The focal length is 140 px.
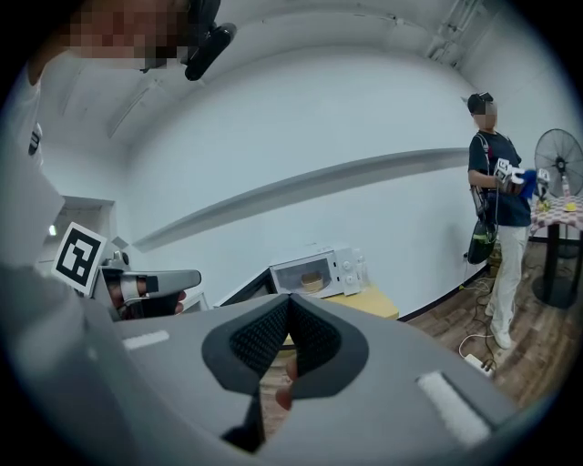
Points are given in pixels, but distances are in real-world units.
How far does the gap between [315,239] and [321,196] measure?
1.104 ft

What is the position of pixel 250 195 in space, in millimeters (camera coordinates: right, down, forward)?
(-334, -280, 1049)

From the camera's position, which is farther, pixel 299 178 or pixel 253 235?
pixel 253 235

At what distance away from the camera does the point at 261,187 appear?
36.90 inches

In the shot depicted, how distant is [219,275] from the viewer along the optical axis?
1.192m

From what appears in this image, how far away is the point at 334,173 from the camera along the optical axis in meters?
0.990

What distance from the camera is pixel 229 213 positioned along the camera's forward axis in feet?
3.738

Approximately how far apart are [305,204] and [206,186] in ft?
2.723

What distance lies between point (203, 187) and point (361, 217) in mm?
1289

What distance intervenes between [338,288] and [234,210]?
0.994 m

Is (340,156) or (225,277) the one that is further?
(225,277)

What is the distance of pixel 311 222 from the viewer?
40.87 inches

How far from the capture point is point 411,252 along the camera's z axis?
0.921 metres

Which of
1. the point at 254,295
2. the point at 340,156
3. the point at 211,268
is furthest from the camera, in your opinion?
the point at 211,268

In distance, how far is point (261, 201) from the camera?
108.8 cm

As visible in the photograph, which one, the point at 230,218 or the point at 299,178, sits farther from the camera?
the point at 230,218

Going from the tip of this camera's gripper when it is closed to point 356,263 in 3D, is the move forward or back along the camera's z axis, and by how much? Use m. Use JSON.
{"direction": "forward", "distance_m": 0.511}

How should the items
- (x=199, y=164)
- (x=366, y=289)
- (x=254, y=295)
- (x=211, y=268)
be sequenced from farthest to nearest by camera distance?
(x=211, y=268) → (x=199, y=164) → (x=366, y=289) → (x=254, y=295)

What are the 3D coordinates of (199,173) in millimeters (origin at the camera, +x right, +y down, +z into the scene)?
(-796, -493, 1009)

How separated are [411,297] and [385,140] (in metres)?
1.323

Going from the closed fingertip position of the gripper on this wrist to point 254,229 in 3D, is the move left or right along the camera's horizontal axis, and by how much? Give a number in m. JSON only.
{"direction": "left", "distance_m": 0.302}

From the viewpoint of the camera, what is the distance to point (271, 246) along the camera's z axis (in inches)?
43.08

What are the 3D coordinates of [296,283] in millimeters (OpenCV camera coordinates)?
(27, 330, 819)

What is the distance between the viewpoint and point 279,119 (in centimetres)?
88.9

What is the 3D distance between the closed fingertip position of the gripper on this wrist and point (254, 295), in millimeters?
494

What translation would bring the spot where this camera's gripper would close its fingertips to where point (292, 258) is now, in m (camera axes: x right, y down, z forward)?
(0.011, 0.099, 0.611)

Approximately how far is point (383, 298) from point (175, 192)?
1.767 m
